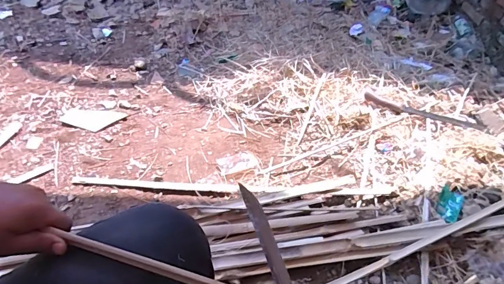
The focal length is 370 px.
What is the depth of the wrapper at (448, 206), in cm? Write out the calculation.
Opposite edges: (447, 184), (447, 223)
Physical size ≈ 10.5 cm
Apparent size = 223 − 184 = 39 px
Depth = focal length × physical size ÷ apparent size = 370 × 10.5 ÷ 39 = 99.6 cm
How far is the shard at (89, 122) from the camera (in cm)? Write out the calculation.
Opposite edges: (62, 115), (126, 117)
Physical size ≈ 20.3 cm
Apparent size = √((126 − 62)² + (117 − 115)²) = 64 px
Depth = focal length × physical size ÷ apparent size = 370 × 20.3 ÷ 64 = 117.4 cm
